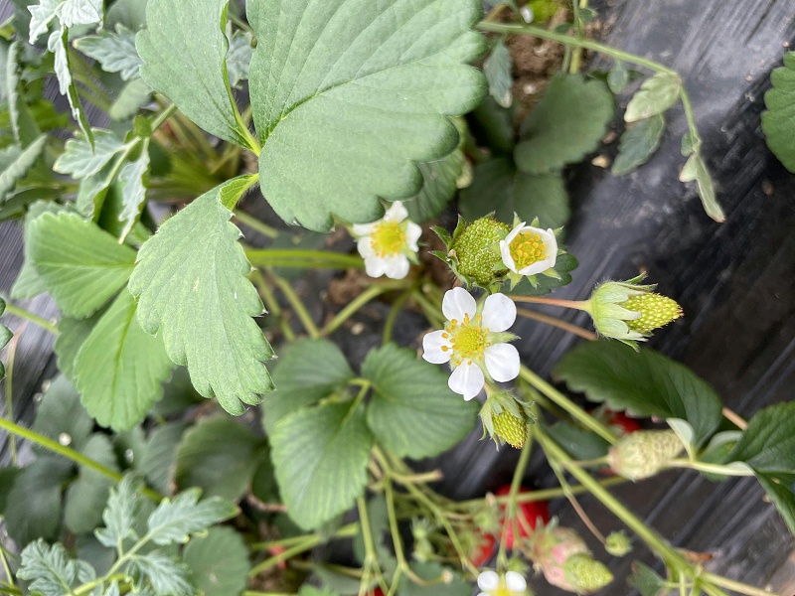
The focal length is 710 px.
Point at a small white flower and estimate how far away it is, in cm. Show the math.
Pixel: (474, 342)
Opposite edges: (470, 294), (471, 398)
Apparent size = √((471 - 470)² + (398 - 294)²) = 104 px
Real size ≈ 2.6 cm
Depth = focal length · real size / apparent size = 710 · 2.6 / 104 = 17.8 cm
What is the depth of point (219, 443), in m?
0.273
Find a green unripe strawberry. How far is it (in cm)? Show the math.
Pixel: (644, 453)
Opposite edges: (610, 465), (681, 441)
Apparent size = √((681 - 610)² + (465 - 441)²) = 75 px
Real size ≈ 2.2 cm
Depth = focal length · real size / apparent size = 710 · 2.2 / 75 = 20.8 cm
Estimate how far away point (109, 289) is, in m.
0.221
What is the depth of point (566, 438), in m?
0.239
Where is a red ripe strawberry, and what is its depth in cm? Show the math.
Pixel: (525, 513)
Opposite edges: (512, 547), (531, 491)
Apparent size = √((531 - 512)² + (547 - 491)²) = 59 px
Real size ≈ 2.2 cm
Depth = focal length · real size / apparent size = 710 · 2.2 / 59 = 26.5 cm
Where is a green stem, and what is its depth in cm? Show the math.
Pixel: (575, 44)
Opposite edges: (482, 22), (677, 74)
Apparent size = √((677 - 482)² + (74 - 22)²) = 202 px
Real size ≈ 5.9 cm
Depth = focal length · real size / apparent size = 710 · 5.9 / 202 = 20.7 cm
